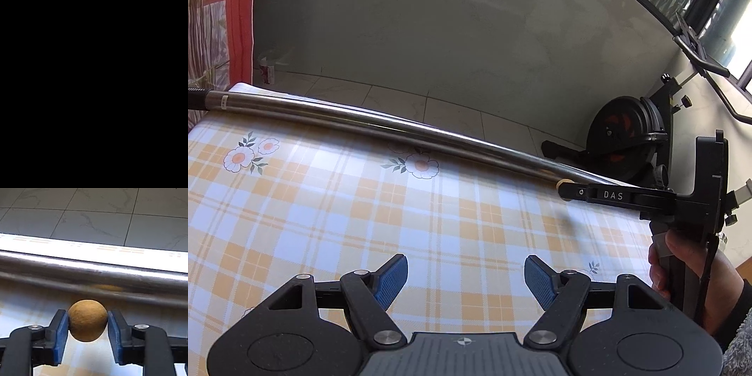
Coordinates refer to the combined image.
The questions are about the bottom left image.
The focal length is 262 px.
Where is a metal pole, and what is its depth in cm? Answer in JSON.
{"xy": [87, 273], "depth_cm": 20.3}
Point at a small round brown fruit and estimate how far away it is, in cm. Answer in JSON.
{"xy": [87, 324], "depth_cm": 12.4}
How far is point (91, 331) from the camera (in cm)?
12.5
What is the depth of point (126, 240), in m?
0.965
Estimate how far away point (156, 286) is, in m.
0.188
